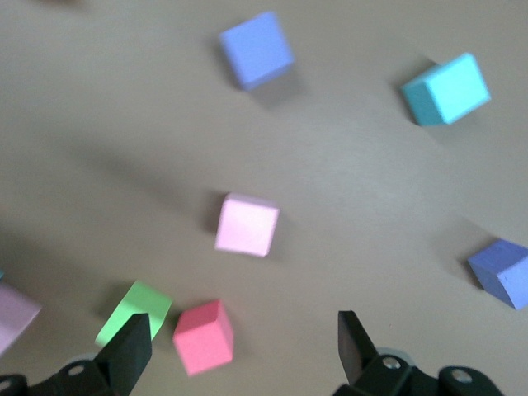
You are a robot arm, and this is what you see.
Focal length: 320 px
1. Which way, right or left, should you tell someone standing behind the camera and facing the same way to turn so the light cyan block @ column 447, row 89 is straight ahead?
right
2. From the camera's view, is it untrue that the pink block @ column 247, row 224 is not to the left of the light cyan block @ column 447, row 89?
yes
